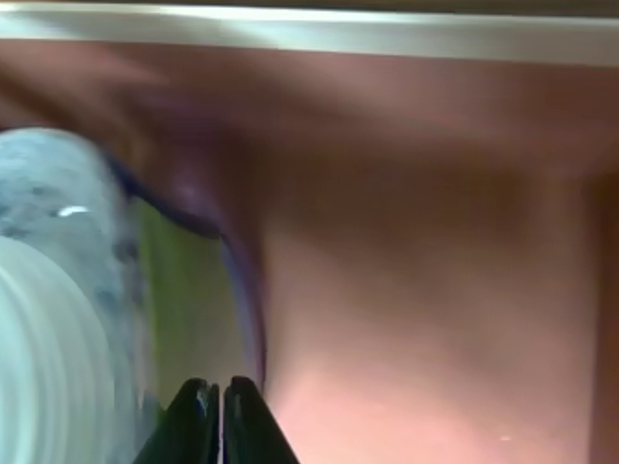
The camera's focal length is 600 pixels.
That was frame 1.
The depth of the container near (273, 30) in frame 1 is 10.0 centimeters.
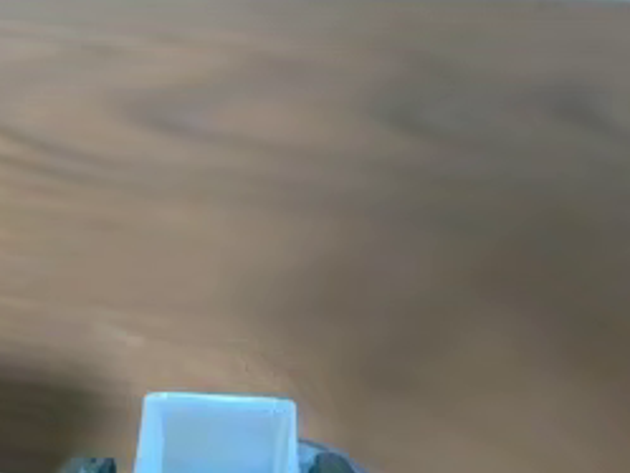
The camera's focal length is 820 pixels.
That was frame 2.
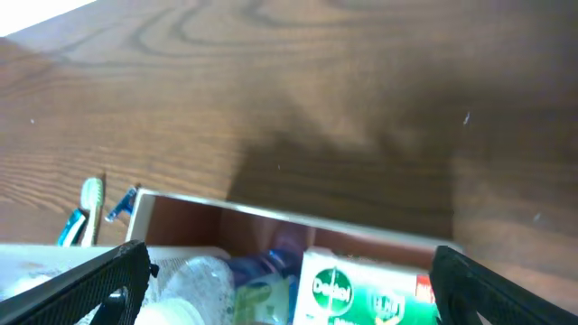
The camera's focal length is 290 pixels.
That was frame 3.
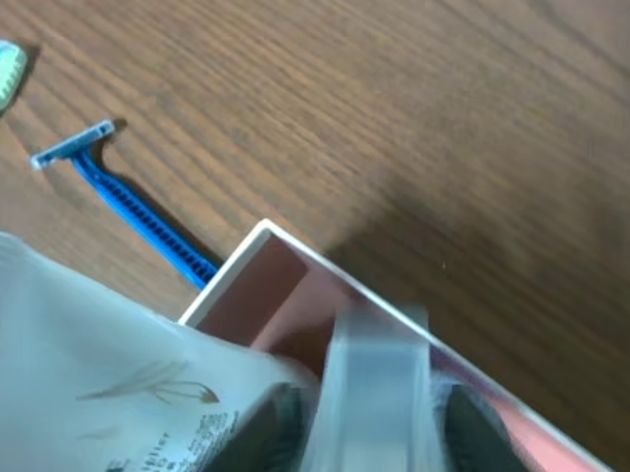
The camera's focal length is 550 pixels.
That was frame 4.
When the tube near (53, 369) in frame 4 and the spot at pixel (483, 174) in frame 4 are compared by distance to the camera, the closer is the tube near (53, 369) in frame 4.
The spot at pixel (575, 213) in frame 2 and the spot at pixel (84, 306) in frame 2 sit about 25.4 centimeters from each other.
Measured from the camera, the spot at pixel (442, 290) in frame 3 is 8.8 centimeters away.
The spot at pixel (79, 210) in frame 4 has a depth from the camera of 29.0 centimeters.
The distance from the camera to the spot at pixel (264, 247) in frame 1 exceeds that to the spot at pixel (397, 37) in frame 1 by 8.6 centimeters.
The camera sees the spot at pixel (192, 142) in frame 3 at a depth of 31.4 centimeters.
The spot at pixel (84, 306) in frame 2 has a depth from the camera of 41.2 centimeters.
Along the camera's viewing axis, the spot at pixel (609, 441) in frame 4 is 22.8 centimeters out.
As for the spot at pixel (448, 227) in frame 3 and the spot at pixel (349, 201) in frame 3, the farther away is the spot at pixel (349, 201) in frame 3.
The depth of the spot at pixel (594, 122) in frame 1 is 12.5 centimeters.
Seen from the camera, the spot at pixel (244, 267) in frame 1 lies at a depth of 18.0 centimeters.
